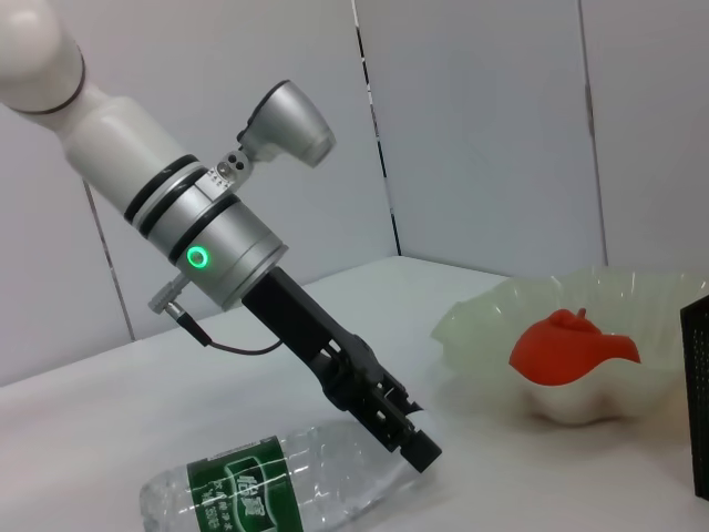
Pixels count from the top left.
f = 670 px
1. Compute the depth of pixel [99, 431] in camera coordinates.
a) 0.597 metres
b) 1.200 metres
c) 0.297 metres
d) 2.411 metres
a
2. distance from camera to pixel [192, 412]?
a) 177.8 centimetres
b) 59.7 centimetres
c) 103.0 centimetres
b
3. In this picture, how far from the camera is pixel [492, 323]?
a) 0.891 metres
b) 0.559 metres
b
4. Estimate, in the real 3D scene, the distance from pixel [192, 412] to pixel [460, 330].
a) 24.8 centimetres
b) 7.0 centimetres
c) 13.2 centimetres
a
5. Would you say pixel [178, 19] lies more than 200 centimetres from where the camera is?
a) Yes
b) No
b
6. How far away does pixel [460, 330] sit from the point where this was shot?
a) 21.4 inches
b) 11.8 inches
a
